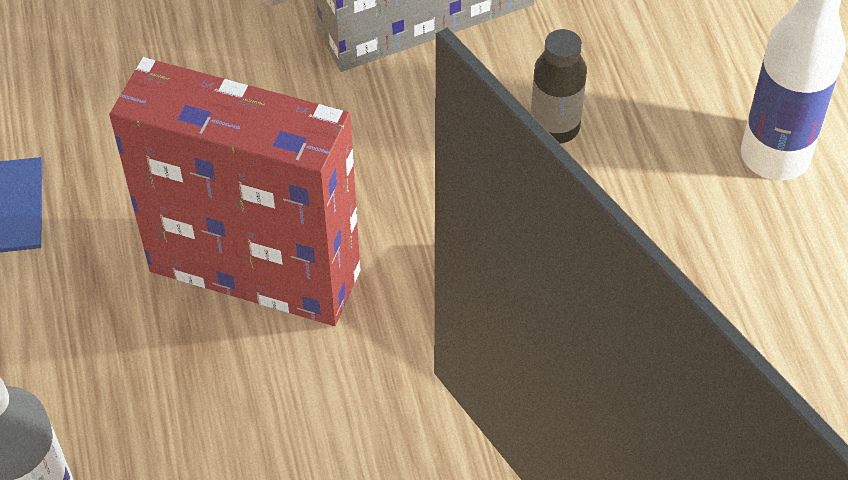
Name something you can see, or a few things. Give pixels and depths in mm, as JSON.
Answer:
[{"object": "bottle", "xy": [560, 85], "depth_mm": 1321}]

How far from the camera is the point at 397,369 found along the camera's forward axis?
4.116 feet

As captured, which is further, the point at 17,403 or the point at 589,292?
the point at 17,403

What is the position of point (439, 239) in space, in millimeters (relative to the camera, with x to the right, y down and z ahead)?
(10, 0, 1021)

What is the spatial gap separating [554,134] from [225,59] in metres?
0.305

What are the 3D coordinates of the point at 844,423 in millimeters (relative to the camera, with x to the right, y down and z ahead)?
(321, 140, 1226)

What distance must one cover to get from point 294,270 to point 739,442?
50.5cm

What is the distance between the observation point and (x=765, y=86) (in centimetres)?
128.7

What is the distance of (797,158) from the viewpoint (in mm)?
1337

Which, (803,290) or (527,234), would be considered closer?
(527,234)

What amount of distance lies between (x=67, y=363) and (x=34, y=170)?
0.633 ft

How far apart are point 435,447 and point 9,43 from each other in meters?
0.560

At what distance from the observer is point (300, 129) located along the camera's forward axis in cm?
113.2

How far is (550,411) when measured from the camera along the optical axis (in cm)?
100.4

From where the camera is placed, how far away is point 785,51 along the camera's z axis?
49.04 inches

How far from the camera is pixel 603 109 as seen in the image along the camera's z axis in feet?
4.607

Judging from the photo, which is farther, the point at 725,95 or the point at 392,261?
the point at 725,95

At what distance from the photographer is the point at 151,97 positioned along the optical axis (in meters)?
1.149
